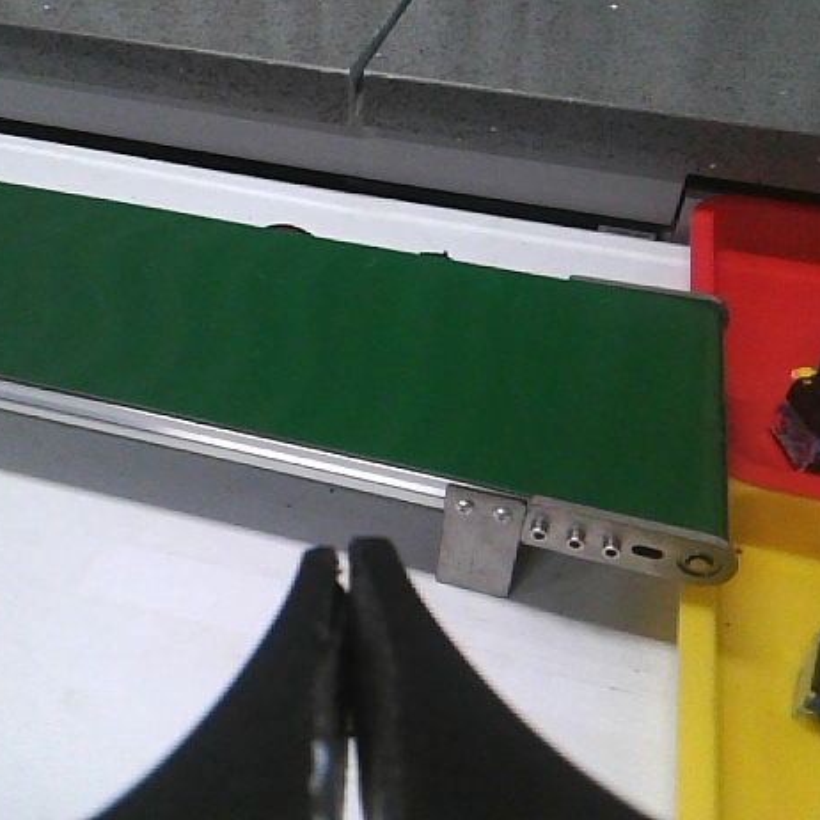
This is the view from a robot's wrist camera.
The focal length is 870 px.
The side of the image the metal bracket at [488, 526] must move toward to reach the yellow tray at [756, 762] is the right.
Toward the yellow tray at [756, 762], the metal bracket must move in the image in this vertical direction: down.
